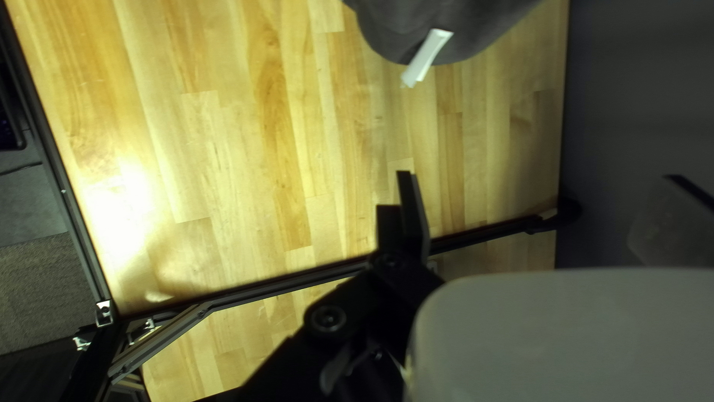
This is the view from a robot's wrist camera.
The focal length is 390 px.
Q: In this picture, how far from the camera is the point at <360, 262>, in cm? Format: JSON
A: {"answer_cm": 63.5}
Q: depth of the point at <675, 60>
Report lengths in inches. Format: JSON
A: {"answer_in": 20.6}
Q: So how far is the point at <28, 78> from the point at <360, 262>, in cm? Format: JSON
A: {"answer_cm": 48.7}
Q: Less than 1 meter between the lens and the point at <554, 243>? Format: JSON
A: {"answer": true}
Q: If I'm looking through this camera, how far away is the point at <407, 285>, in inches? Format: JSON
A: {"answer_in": 3.7}
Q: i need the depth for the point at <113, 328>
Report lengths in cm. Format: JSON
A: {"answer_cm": 52.6}
